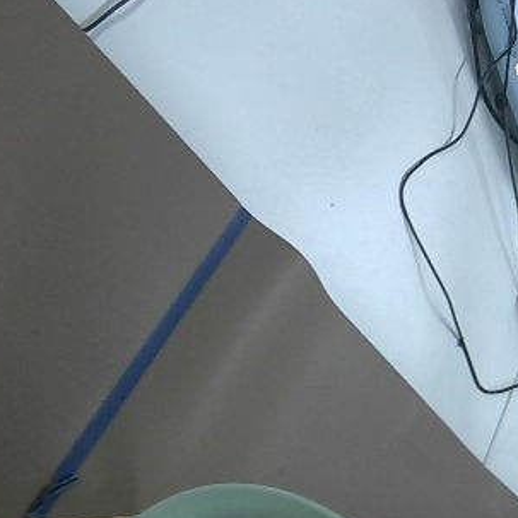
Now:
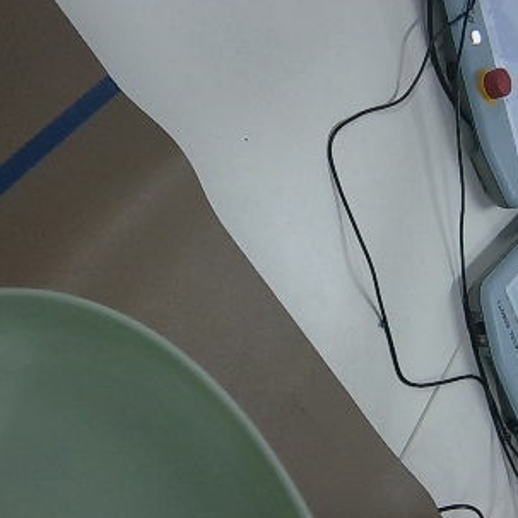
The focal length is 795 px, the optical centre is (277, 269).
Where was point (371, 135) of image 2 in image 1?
[435, 176]
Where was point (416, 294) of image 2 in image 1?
[486, 311]
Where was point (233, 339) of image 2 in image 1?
[355, 400]
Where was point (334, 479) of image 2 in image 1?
[443, 500]
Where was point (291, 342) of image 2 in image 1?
[399, 393]
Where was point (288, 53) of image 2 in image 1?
[358, 119]
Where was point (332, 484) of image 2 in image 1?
[442, 504]
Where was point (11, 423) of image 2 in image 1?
out of view
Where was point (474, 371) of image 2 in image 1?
out of view
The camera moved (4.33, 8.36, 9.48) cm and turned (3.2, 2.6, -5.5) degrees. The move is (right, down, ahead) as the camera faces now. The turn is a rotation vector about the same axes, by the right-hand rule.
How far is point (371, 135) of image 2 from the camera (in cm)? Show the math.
Match in image 1: (435, 176)
Lens distortion: small
Corrected for the turn = (435, 176) rotated by (-3.2, -2.6, 5.5) degrees = (403, 235)
Parallax in y = 235 - 135 = 100 px
Pixels from centre = 235 - 269 = -34 px
Depth = (focal length * move down - pixels from centre * move ahead) / parallax = (795 * 8.36 - (-34) * 9.48) / 100 = (6646.2 - (-322.32)) / 100 = 6968.52 / 100 = 69.7 cm
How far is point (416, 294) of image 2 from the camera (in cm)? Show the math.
Match in image 1: (486, 311)
Lens distortion: small
Corrected for the turn = (486, 311) rotated by (-3.2, -2.6, 5.5) degrees = (442, 373)
Parallax in y = 373 - 294 = 79 px
Pixels from centre = 373 - 269 = 104 px
Depth = (focal length * move down - pixels from centre * move ahead) / parallax = (795 * 8.36 - 104 * 9.48) / 79 = (6646.2 - 985.92) / 79 = 5660.28 / 79 = 71.6 cm
